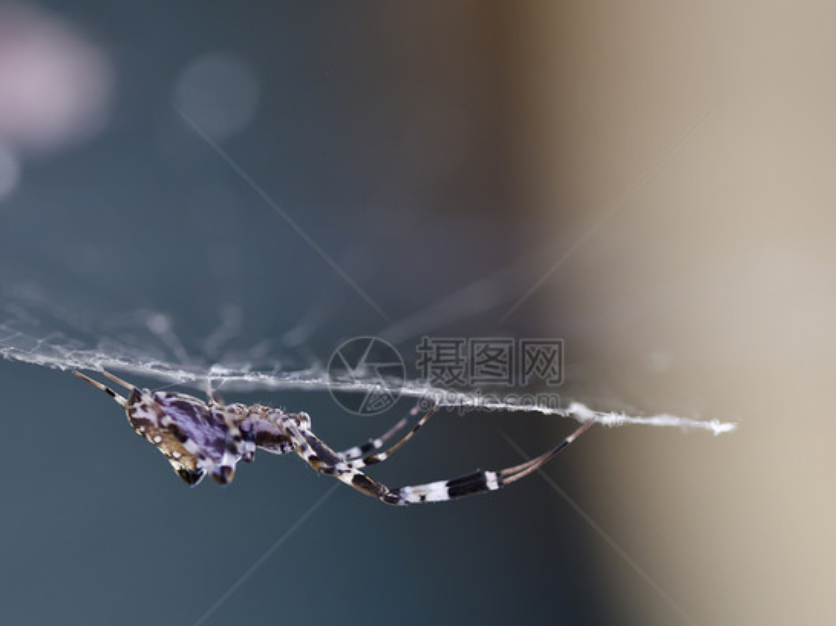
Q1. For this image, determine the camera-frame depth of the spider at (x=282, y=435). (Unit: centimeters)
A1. 3.4

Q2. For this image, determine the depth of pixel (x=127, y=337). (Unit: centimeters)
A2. 3.7

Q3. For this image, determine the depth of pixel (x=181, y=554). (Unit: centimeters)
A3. 4.7

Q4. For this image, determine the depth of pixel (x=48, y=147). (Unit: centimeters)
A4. 3.4

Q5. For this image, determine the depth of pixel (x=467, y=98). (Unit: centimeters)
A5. 4.3

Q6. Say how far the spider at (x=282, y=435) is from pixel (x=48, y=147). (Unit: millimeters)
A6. 17

